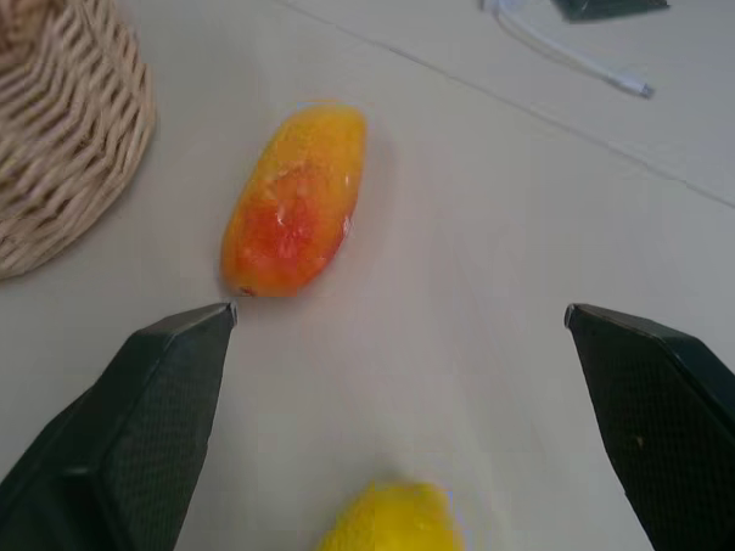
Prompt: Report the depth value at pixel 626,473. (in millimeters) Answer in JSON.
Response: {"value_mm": 79}

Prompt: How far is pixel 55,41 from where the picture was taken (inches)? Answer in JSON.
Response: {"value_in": 7.0}

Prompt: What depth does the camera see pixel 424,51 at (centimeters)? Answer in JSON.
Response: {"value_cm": 33.1}

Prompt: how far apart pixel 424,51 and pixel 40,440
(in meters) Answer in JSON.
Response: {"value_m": 0.334}

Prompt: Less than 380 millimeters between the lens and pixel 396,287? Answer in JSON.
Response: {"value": true}

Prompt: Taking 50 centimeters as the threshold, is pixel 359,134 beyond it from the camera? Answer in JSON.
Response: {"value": false}

